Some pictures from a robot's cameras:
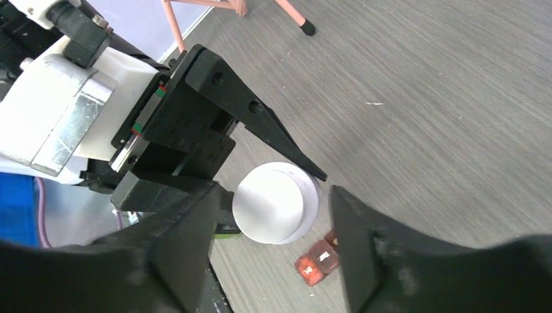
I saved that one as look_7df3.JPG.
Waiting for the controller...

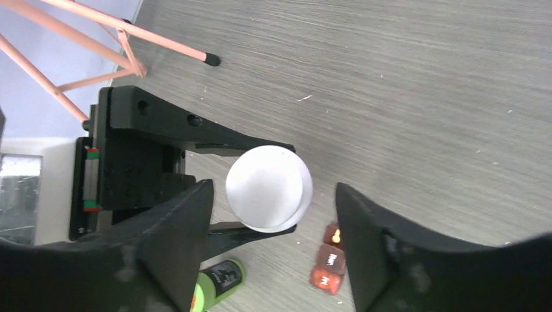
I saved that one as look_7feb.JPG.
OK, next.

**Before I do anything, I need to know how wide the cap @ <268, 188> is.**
About 4.5cm

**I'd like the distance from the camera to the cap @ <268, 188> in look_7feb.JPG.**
About 13.8cm

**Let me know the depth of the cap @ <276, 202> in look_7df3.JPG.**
About 14.7cm

